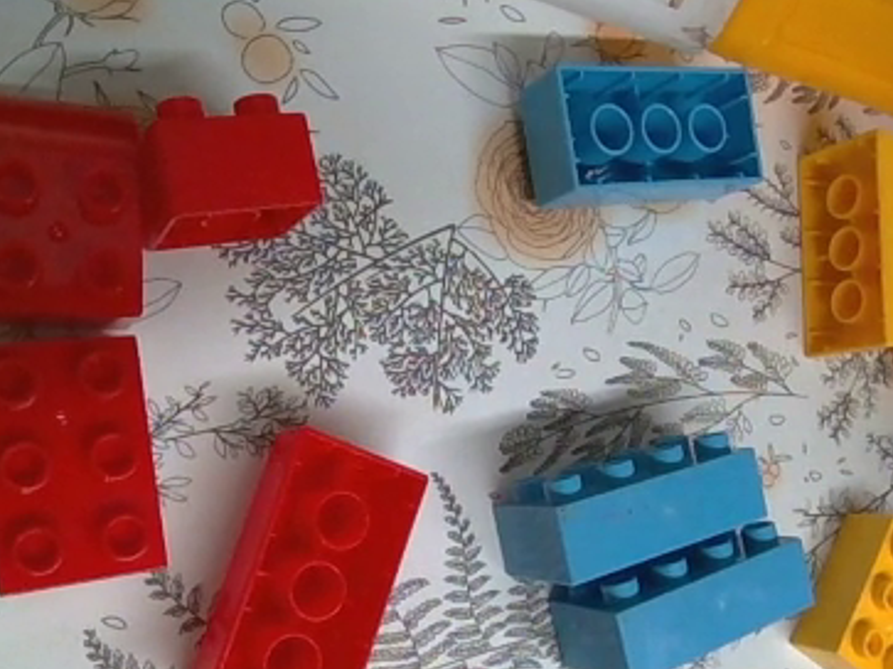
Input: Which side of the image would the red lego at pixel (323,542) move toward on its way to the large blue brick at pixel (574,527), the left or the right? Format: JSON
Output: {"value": "right"}
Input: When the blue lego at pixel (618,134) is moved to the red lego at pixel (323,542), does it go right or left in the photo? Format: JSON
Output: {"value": "left"}
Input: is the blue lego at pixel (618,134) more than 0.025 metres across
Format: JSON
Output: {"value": true}
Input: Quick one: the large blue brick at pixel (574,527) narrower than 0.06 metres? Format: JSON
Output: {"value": true}
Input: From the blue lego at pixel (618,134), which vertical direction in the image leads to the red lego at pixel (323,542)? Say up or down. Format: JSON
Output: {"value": "down"}
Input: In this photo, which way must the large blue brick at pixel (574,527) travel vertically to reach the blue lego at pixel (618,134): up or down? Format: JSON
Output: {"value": "up"}
